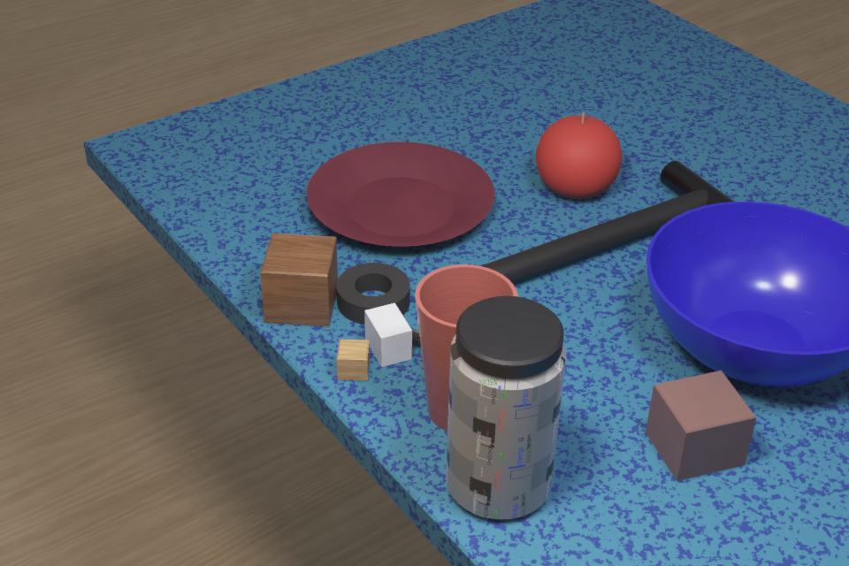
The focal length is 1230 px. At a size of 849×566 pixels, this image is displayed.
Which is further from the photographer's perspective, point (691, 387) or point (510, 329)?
point (691, 387)

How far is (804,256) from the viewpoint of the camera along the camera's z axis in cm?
104.8

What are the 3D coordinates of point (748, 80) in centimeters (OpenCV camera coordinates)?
(36.3, -22.7, 138.0)

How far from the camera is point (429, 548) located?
1.63 m

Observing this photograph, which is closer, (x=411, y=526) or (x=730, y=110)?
(x=730, y=110)

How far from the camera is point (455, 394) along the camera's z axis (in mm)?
815

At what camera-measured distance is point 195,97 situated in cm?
256.7

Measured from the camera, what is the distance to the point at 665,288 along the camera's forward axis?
1020 millimetres

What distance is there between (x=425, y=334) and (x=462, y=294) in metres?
0.06

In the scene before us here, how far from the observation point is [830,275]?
3.392 ft

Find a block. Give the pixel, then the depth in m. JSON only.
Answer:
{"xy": [388, 334], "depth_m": 0.976}

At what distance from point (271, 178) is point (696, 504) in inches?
21.33

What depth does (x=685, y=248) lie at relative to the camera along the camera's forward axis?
1044 mm

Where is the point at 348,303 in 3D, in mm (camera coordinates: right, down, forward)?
(-64, 17, 1027)

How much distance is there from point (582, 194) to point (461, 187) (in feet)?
0.38

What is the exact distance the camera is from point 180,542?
64.21 inches

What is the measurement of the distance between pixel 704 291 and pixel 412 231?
0.881 feet
